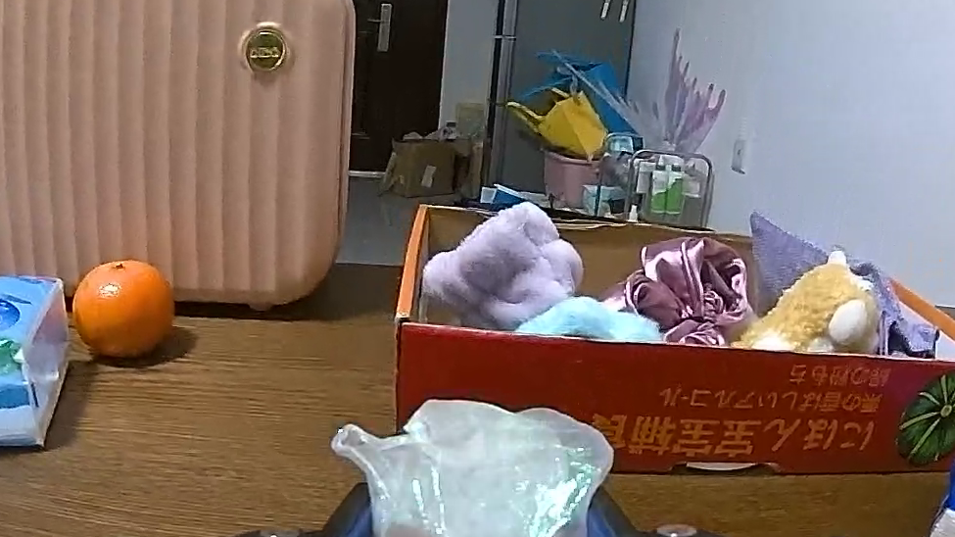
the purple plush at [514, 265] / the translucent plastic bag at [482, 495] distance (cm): 21
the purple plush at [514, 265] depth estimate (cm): 33
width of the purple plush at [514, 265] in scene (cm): 6
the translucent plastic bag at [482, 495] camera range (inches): 5
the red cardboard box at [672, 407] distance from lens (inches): 13
